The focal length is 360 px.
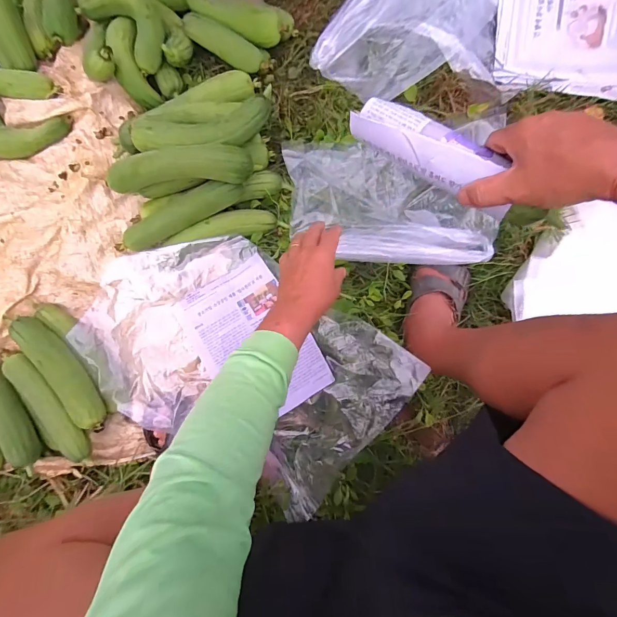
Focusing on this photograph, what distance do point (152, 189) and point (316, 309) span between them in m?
0.43

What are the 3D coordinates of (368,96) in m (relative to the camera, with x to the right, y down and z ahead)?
(0.106, -0.374, 0.617)

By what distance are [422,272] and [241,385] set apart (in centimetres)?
45.8

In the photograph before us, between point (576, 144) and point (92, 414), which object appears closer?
point (576, 144)

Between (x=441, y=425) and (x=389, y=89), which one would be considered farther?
(x=441, y=425)

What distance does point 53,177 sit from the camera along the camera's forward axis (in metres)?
0.69

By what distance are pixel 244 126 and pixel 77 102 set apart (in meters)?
0.38

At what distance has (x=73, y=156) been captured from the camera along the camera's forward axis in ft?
2.29

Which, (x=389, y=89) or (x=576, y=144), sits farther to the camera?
(x=389, y=89)

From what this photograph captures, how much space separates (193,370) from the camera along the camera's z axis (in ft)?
2.17

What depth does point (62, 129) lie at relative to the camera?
2.303 feet

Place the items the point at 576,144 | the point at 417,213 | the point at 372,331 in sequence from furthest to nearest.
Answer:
the point at 417,213 > the point at 372,331 > the point at 576,144

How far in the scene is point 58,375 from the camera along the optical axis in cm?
63.0

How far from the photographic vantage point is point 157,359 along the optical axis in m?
0.66

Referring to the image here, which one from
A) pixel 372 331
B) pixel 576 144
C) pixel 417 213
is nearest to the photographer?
pixel 576 144

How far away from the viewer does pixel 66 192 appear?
685 millimetres

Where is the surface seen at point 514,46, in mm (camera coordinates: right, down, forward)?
(399, -507, 679)

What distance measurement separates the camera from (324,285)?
0.46 m

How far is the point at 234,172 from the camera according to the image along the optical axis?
0.57 m

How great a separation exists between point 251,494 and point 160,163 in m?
0.51

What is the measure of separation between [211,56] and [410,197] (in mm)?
508

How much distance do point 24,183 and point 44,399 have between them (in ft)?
1.38

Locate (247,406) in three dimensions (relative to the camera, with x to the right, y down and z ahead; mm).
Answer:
(-55, 87, 321)
